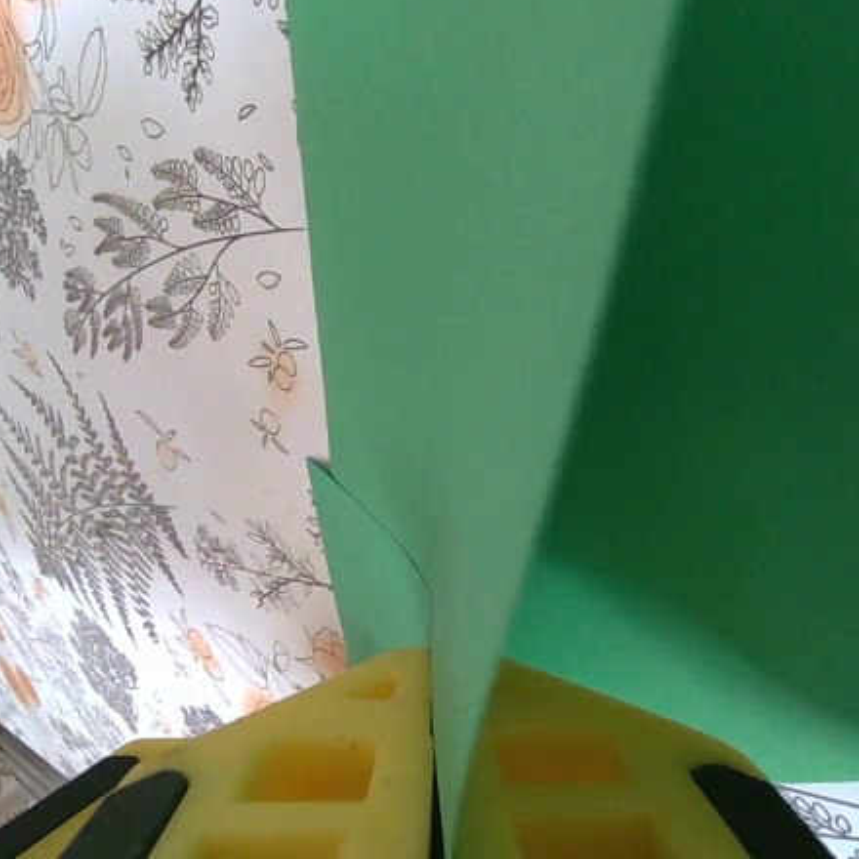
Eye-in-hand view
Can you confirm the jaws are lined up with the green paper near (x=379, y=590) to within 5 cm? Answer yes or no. yes
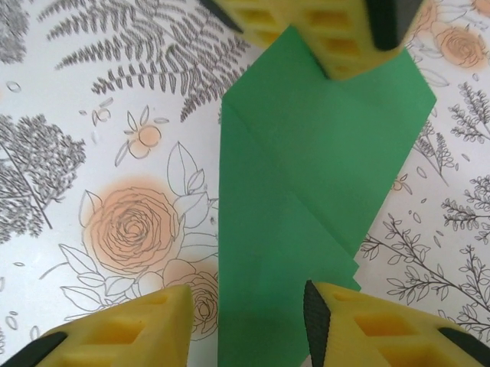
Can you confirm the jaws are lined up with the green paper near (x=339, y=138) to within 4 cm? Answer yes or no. no
